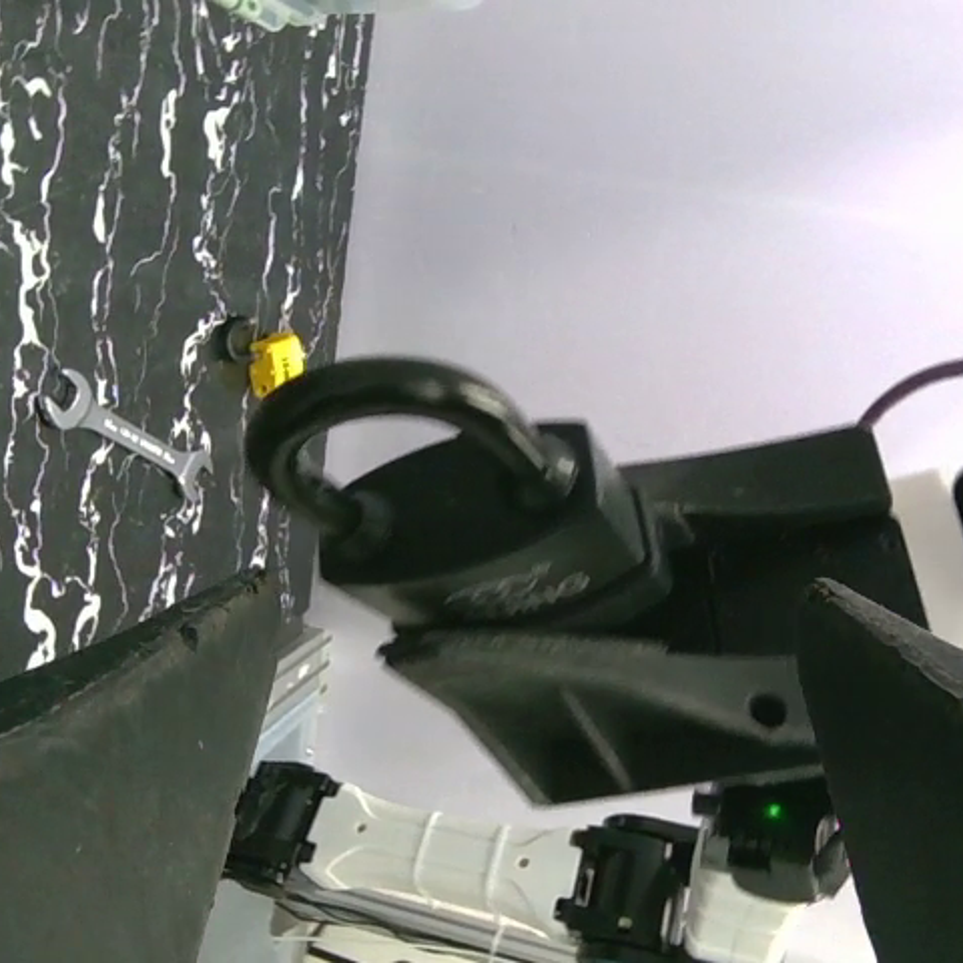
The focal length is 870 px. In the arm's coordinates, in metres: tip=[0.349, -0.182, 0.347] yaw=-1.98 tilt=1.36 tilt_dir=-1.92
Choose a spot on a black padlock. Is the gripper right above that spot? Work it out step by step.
Black padlock: pixel (506, 544)
Where the gripper would land: (514, 589)
Error right in the picture ≈ 0.001 m
Error up in the picture ≈ 0.011 m
Picture right, in the arm's axes = (cos(yaw), sin(yaw)) = (cos(-1.98), sin(-1.98)) = (-0.398, -0.917)
Picture up, in the arm's axes = (-sin(yaw), cos(yaw)) = (0.917, -0.398)
Move = error right * picture right + error up * picture up = 0.001 * (-0.398, -0.917) + 0.011 * (0.917, -0.398) = (0.010, -0.005) m
Target = tip + move = (0.349, -0.182) + (0.010, -0.005) = (0.359, -0.187) m
Distance to move = sqrt(0.010^2 + (-0.005)^2) = 0.011 m
Lined up (within 0.02 m)? 0.011 < 0.02, so yes
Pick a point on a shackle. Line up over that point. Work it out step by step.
Shackle: pixel (384, 392)
Where the gripper would land: (514, 589)
Error right in the picture ≈ -0.003 m
Error up in the picture ≈ 0.045 m
Picture right, in the arm's axes = (cos(yaw), sin(yaw)) = (cos(-1.98), sin(-1.98)) = (-0.398, -0.917)
Picture up, in the arm's axes = (-sin(yaw), cos(yaw)) = (0.917, -0.398)
Move = error right * picture right + error up * picture up = -0.003 * (-0.398, -0.917) + 0.045 * (0.917, -0.398) = (0.042, -0.015) m
Target = tip + move = (0.349, -0.182) + (0.042, -0.015) = (0.391, -0.197) m
Distance to move = sqrt(0.042^2 + (-0.015)^2) = 0.045 m
Lined up already (within 0.02 m)? 0.045 >= 0.02, so no
